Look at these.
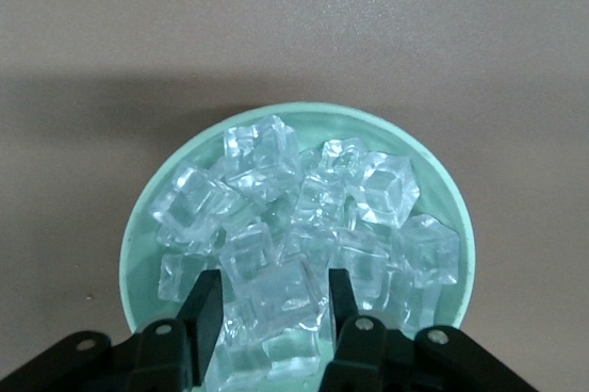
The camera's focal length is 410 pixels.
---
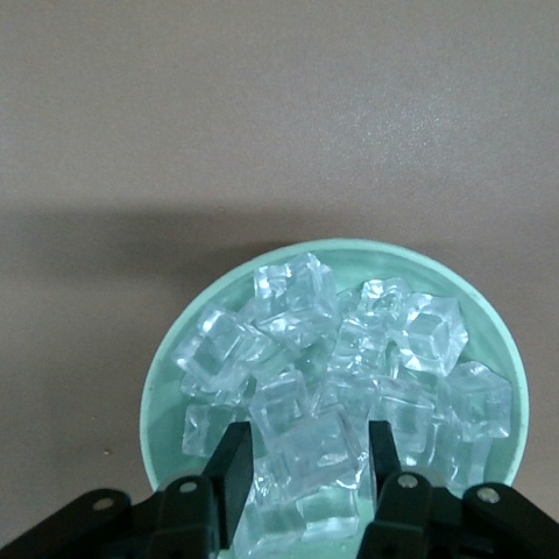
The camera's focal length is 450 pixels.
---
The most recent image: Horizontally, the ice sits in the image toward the right.
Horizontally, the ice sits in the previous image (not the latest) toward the right.
